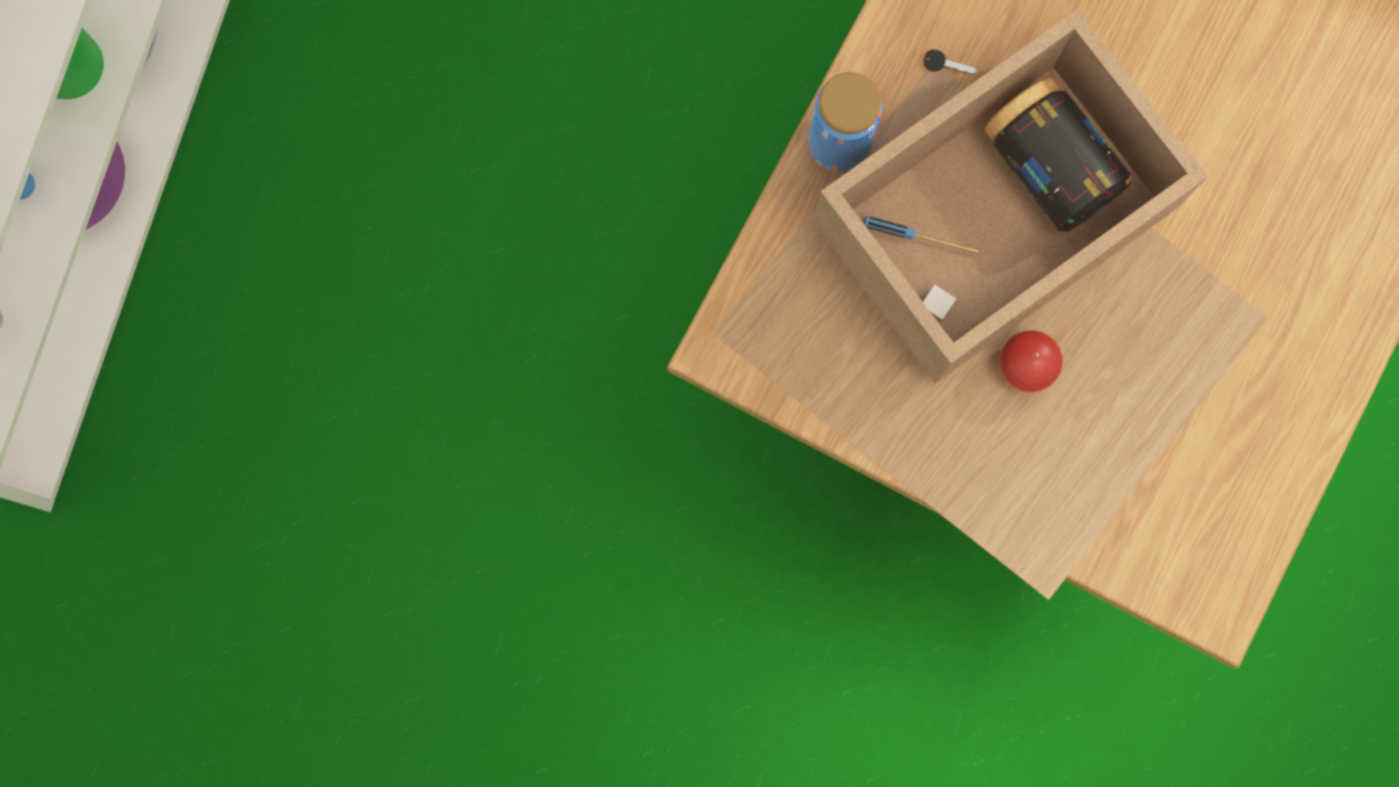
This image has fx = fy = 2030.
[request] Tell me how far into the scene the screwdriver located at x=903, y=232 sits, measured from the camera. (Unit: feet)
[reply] Around 6.5 feet
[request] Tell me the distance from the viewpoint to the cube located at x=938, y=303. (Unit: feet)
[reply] Around 6.4 feet
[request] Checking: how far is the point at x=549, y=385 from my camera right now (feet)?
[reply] Around 9.1 feet
